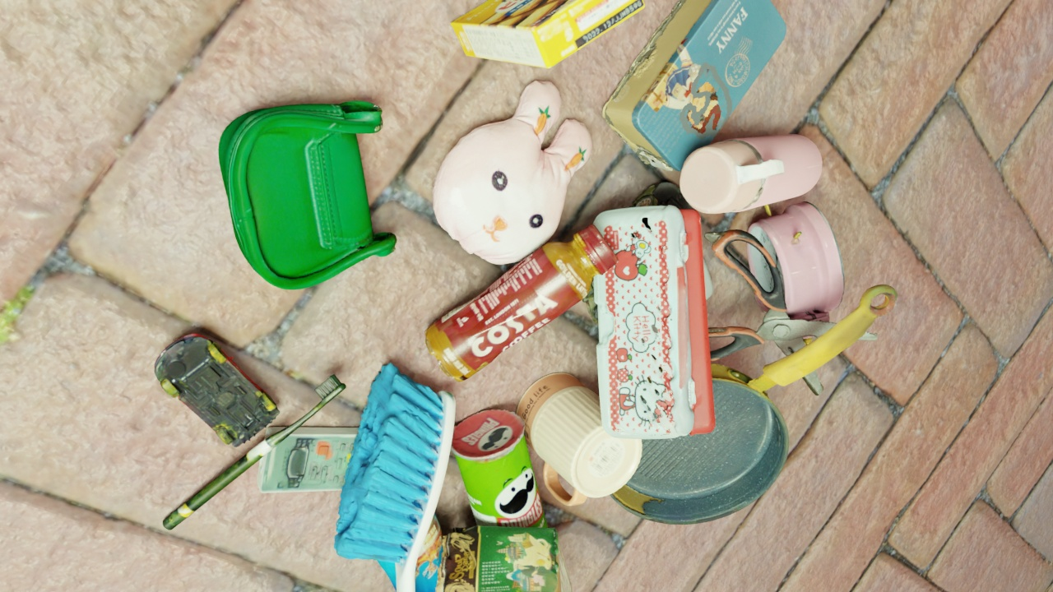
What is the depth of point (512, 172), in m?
0.612
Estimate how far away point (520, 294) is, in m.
0.618
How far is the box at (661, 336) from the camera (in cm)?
67.5
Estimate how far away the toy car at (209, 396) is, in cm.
58.4
